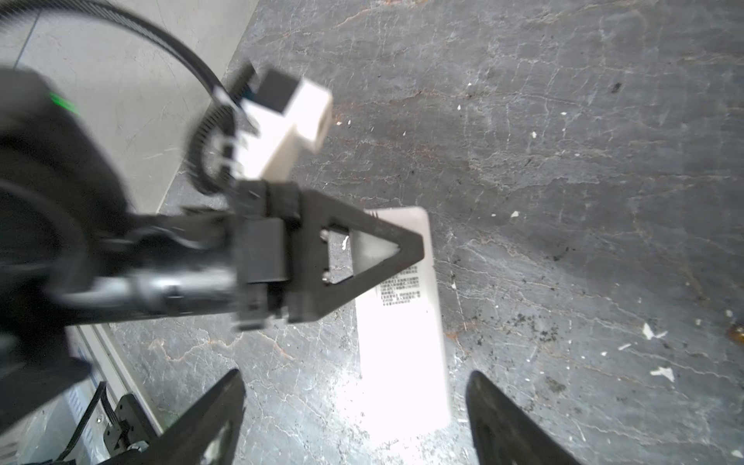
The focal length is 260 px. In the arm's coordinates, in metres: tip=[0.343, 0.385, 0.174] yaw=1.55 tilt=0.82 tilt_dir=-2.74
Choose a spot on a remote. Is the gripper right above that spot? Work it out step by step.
Remote: pixel (402, 353)
Where the gripper would land: (401, 351)
Gap right in the picture ≈ 0.001 m
Gap up in the picture ≈ -0.002 m
Picture right, in the arm's axes = (cos(yaw), sin(yaw)) = (cos(1.55), sin(1.55)) = (0.021, 1.000)
Picture up, in the arm's axes = (-sin(yaw), cos(yaw)) = (-1.000, 0.021)
Move = gap right × picture right + gap up × picture up = 0.001 × (0.021, 1.000) + (-0.002) × (-1.000, 0.021) = (0.002, 0.001) m
New position = tip + move = (0.343, 0.385) + (0.002, 0.001) = (0.345, 0.386) m
Distance to move = √(0.002² + 0.001²) = 0.002 m
Lined up (within 0.02 m)? 0.002 < 0.02, so yes
